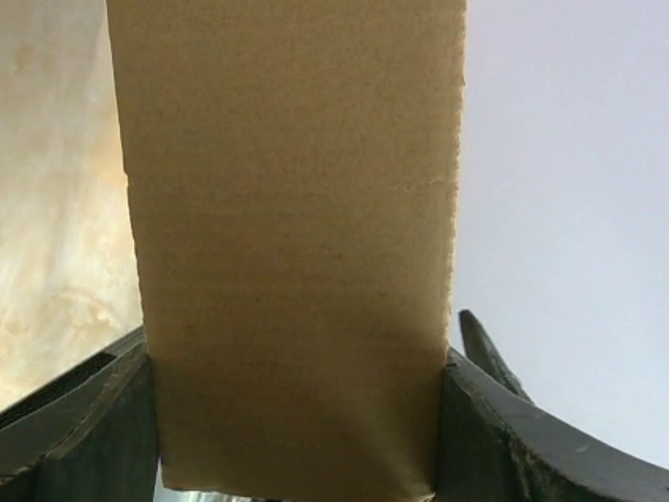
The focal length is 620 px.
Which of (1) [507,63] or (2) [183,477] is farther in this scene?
(1) [507,63]

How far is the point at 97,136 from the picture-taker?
374 mm

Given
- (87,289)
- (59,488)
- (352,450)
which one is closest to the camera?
(59,488)

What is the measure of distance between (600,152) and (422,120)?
741 millimetres

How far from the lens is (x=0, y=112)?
0.28 metres

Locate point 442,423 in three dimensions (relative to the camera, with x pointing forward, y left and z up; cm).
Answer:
(13.0, -2.3, -3.6)

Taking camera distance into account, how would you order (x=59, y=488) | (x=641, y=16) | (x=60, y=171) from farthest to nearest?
1. (x=641, y=16)
2. (x=60, y=171)
3. (x=59, y=488)

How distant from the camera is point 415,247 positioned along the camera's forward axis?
0.399 feet

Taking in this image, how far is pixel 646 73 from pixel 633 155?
0.10 metres

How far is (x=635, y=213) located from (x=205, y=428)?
760 millimetres

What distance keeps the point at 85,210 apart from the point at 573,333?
63.0 cm

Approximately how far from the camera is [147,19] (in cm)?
10.8

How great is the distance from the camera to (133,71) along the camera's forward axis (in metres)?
0.11

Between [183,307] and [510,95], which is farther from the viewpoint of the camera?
[510,95]

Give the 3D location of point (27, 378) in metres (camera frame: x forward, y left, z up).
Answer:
(0.379, 0.197, -0.081)

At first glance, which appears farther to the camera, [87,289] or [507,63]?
[507,63]

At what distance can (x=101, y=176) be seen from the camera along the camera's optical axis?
39.7 cm

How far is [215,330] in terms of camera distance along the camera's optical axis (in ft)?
0.41

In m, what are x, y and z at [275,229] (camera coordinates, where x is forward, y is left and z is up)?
(0.120, 0.012, 0.004)

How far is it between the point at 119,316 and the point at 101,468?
426 millimetres

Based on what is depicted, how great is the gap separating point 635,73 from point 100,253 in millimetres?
665

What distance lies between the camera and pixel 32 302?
0.36 meters

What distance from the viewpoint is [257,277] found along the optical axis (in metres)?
0.12
